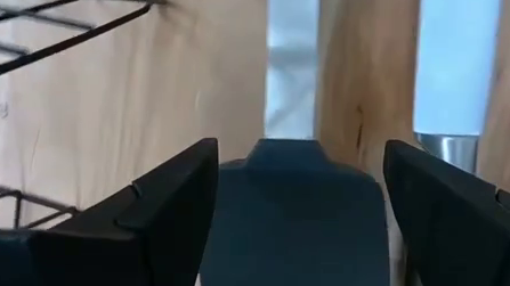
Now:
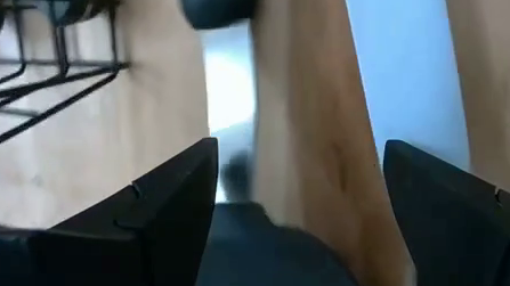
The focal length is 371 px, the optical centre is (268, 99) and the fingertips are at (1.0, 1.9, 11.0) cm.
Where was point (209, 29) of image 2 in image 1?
out of view
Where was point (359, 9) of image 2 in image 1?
out of view
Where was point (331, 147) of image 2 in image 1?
[358, 107]
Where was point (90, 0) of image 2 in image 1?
out of view
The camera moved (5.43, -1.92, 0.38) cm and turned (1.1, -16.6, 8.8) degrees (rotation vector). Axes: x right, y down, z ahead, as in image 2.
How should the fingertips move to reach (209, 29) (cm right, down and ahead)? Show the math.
In image 1: out of view, so can't triangulate
Depth ~ 12.4 cm
Right of the camera = (x - centre x) * depth / focal length = (209 - 268) * 12.4 / 371 = -2.0 cm
Down from the camera = (y - centre y) * depth / focal length = (29 - 99) * 12.4 / 371 = -2.3 cm
From the fingertips = (right, down, depth) - fingertips = (-2.0, -2.3, 12.4) - (1.0, 1.9, 11.0) = (-3.0, -4.2, 1.4) cm
Between the fingers? no
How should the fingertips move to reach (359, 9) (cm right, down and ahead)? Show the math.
In image 1: out of view, so can't triangulate
Depth ~ 9.8 cm
Right of the camera = (x - centre x) * depth / focal length = (359 - 268) * 9.8 / 371 = 2.4 cm
Down from the camera = (y - centre y) * depth / focal length = (9 - 99) * 9.8 / 371 = -2.4 cm
From the fingertips = (right, down, depth) - fingertips = (2.4, -2.4, 9.8) - (1.0, 1.9, 11.0) = (1.4, -4.3, -1.2) cm
Between the fingers? no
